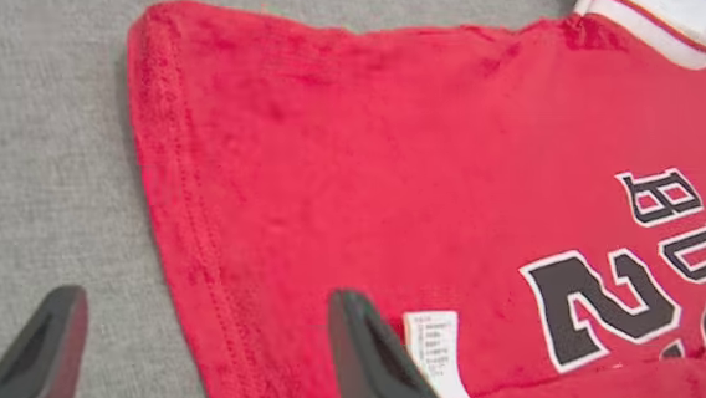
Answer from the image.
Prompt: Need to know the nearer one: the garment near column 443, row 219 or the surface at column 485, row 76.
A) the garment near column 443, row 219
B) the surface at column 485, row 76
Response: A)

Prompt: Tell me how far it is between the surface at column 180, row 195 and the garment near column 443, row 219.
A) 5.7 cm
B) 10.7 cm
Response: B)

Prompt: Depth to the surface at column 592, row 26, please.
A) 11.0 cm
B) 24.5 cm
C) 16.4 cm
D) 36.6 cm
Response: D)

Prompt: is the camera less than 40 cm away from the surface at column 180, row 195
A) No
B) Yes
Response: B)

